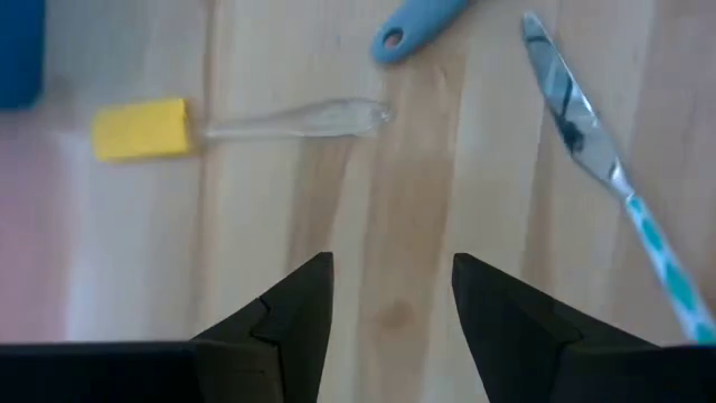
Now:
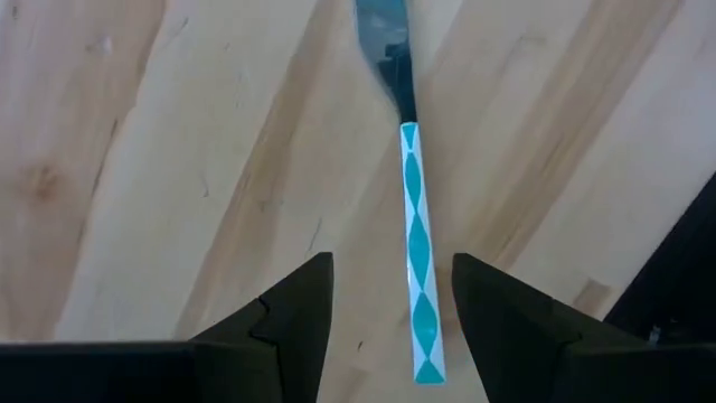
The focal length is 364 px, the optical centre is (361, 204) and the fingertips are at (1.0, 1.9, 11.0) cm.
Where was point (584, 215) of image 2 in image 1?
out of view
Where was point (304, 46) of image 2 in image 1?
[539, 168]
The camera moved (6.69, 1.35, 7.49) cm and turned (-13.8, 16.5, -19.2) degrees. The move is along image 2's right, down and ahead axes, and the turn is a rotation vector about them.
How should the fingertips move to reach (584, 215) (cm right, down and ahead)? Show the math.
In image 1: out of view, so can't triangulate
Depth by eye ≈ 16.5 cm
Right of the camera = (x − centre x) × depth / focal length = (584 − 361) × 16.5 / 364 = 10.1 cm
Down from the camera = (y − centre y) × depth / focal length = (215 − 204) × 16.5 / 364 = 0.5 cm
From the fingertips = (right, down, depth) − fingertips = (10.1, 0.5, 16.5) − (1.0, 1.9, 11.0) = (9.1, -1.4, 5.5) cm
Between the fingers? no
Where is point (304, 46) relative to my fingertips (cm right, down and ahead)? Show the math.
In image 1: (539, 168)
Lens distortion: small
Corrected for the turn = (539, 168) rotated by (13.8, -16.5, 19.2) degrees = (443, 126)
Shift in x = 443 − 304 = 139 px
Pixels from centre = 443 − 361 = 82 px
Depth = (focal length × move right − pixels from centre × move ahead) / shift = (364 × 6.69 − 82 × 7.49) / 139 = (2435.16 − 614.18) / 139 = 1820.98 / 139 = 13.1 cm
Right of the camera = (x − centre x) × depth / focal length = (304 − 361) × 13.1 / 364 = -2.1 cm
Down from the camera = (y − centre y) × depth / focal length = (46 − 204) × 13.1 / 364 = -5.7 cm
From the fingertips = (right, down, depth) − fingertips = (-2.1, -5.7, 13.1) − (1.0, 1.9, 11.0) = (-3.1, -7.6, 2.1) cm
Between the fingers? no
